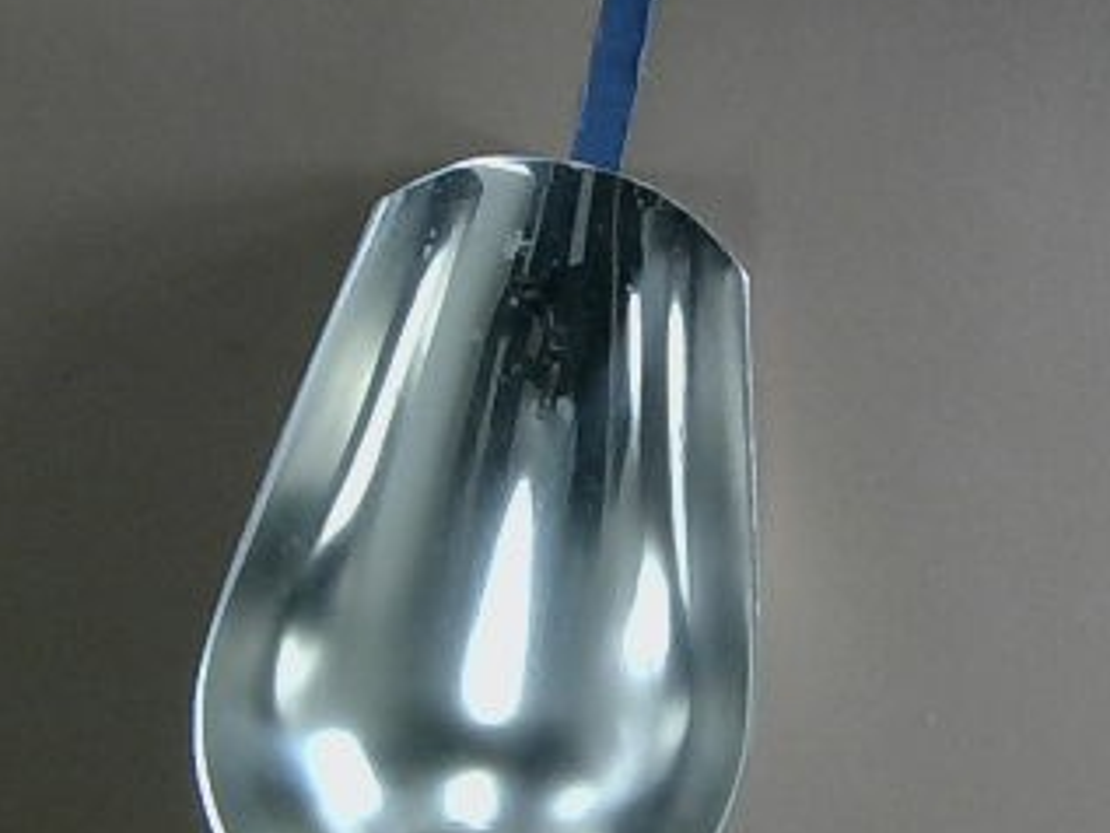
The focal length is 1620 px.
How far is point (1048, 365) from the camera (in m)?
0.33
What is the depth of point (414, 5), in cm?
31.7
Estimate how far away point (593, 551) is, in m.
0.30
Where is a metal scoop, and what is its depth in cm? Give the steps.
Position in the image: (477, 656)
Edges: (215, 624), (751, 624)
Apparent span = 751 − 215 = 536 px
Actual span ≈ 9.7 cm
Depth = focal length × actual span ÷ apparent span = 1620 × 9.7 ÷ 536 = 29.3 cm
